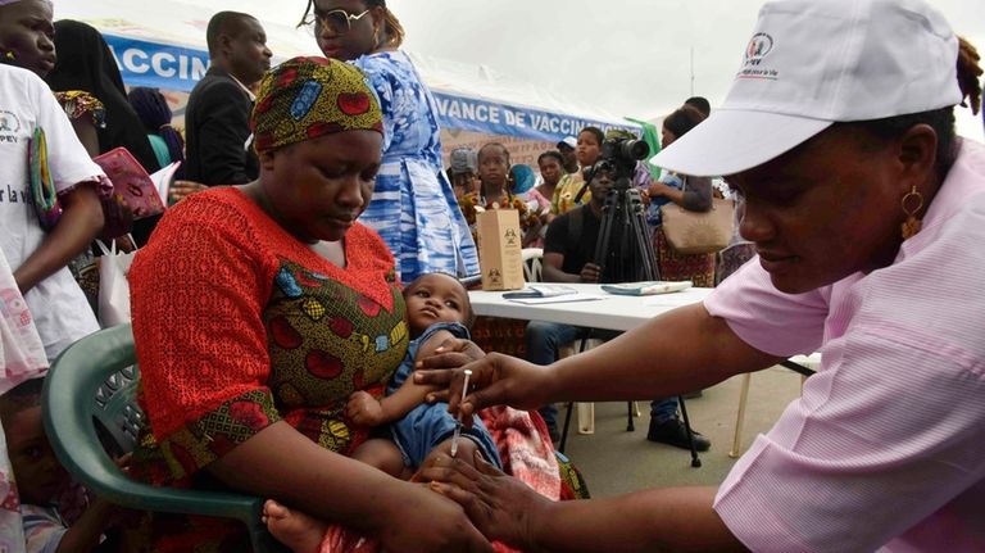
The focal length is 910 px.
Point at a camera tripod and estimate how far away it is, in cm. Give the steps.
Location: (629, 263)
Edge pixels: (621, 171), (693, 466)
Apparent span = sqrt((693 - 621)**2 + (466 - 171)**2) = 304 px
Physical span ~ 106.8 cm
Depth = focal length * physical span / apparent span = 910 * 106.8 / 304 = 319.7 cm
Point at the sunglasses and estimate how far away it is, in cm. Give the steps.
Location: (332, 21)
Edge pixels: (304, 25), (368, 12)
Apparent span = sqrt((368 - 304)**2 + (25 - 12)**2) = 65 px
Physical span ~ 16.4 cm
Depth = focal length * physical span / apparent span = 910 * 16.4 / 65 = 229.6 cm
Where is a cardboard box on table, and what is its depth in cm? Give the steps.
Location: (500, 249)
Edge pixels: (496, 209), (504, 289)
Apparent span = sqrt((504 - 496)**2 + (289 - 209)**2) = 80 px
Physical span ~ 24.2 cm
Depth = focal length * physical span / apparent span = 910 * 24.2 / 80 = 275.3 cm
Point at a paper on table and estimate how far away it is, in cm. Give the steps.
Location: (559, 299)
Edge pixels: (511, 300), (604, 297)
Apparent span = sqrt((604 - 511)**2 + (300 - 297)**2) = 93 px
Physical span ~ 26.1 cm
Depth = focal length * physical span / apparent span = 910 * 26.1 / 93 = 255.4 cm
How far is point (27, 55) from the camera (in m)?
2.084
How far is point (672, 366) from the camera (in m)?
1.593
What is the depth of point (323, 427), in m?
1.483
